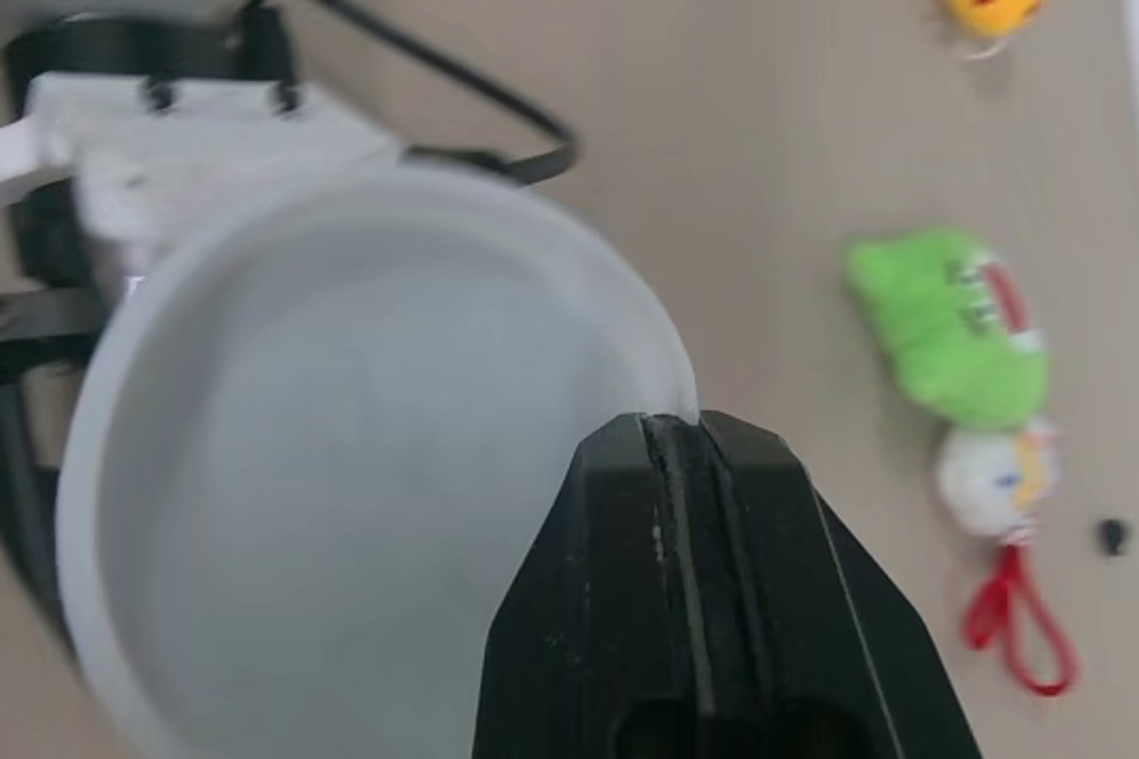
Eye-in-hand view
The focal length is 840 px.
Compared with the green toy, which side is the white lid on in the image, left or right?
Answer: left
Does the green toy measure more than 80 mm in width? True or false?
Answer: False.
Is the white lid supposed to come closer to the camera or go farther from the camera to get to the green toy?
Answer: farther
